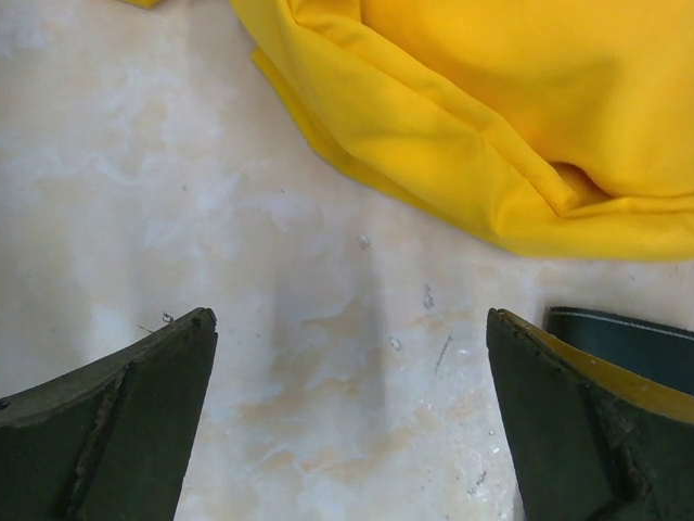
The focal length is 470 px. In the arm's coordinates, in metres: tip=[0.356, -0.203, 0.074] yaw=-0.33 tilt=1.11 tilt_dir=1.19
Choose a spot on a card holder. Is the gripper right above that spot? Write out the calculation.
Card holder: at (641, 350)
Where the gripper would land: (335, 334)
Offset right in the picture ≈ 0.131 m
Offset up in the picture ≈ -0.006 m
Picture right, in the arm's axes = (cos(yaw), sin(yaw)) = (cos(-0.33), sin(-0.33)) = (0.946, -0.324)
Picture up, in the arm's axes = (-sin(yaw), cos(yaw)) = (0.324, 0.946)
Move = offset right * picture right + offset up * picture up = 0.131 * (0.946, -0.324) + (-0.006) * (0.324, 0.946) = (0.122, -0.048) m
Goal = tip + move = (0.356, -0.203) + (0.122, -0.048) = (0.478, -0.251) m
Distance to move = sqrt(0.122^2 + (-0.048)^2) = 0.131 m
Lined up (within 0.02 m)? 0.131 >= 0.02, so no
